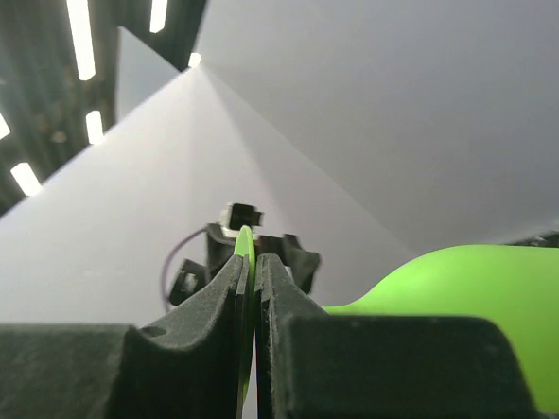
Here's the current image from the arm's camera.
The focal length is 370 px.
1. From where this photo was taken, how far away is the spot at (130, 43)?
2535 mm
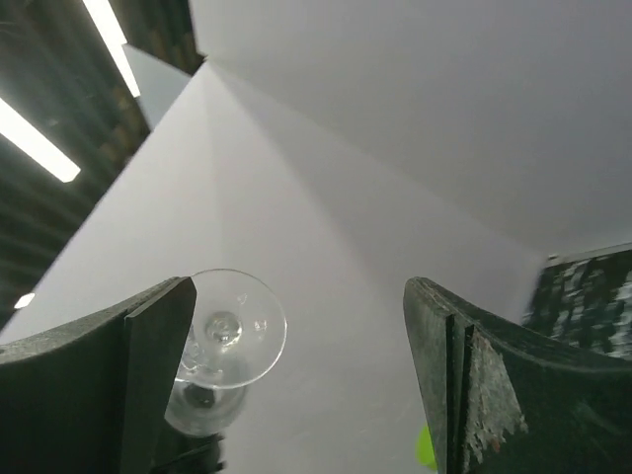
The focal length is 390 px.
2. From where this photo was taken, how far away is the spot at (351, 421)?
805 mm
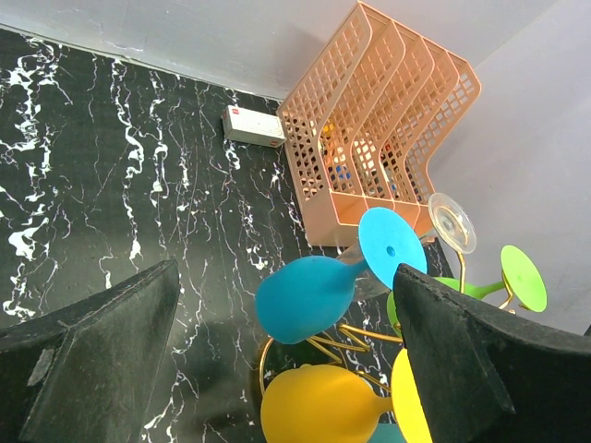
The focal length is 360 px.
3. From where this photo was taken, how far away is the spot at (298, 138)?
717 mm
